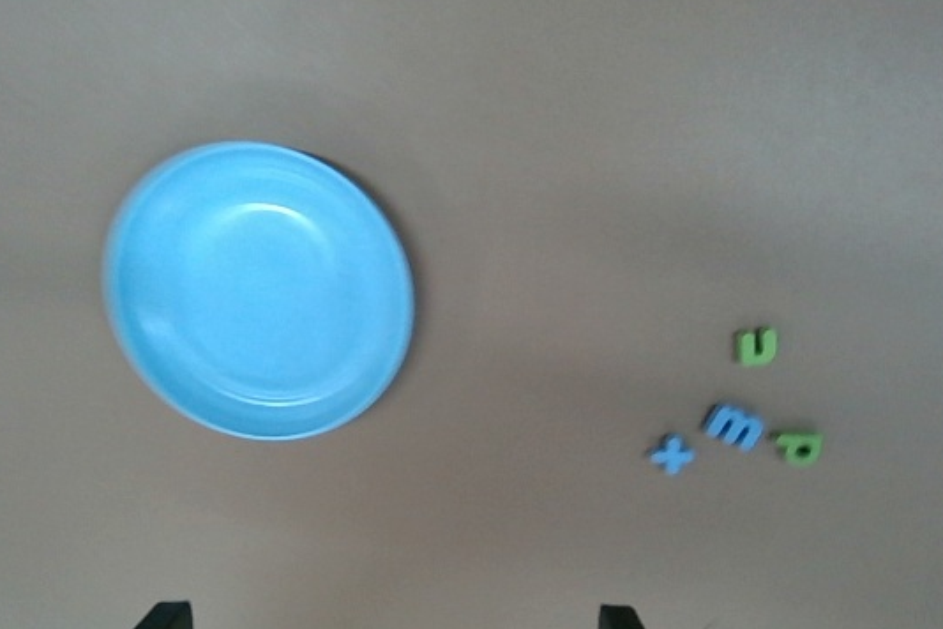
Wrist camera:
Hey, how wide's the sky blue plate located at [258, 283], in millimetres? about 201 mm
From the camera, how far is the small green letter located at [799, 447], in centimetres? about 49.8 cm
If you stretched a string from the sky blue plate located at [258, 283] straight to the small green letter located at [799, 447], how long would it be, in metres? about 0.404 m
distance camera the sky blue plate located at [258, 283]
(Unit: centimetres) about 46.4 cm
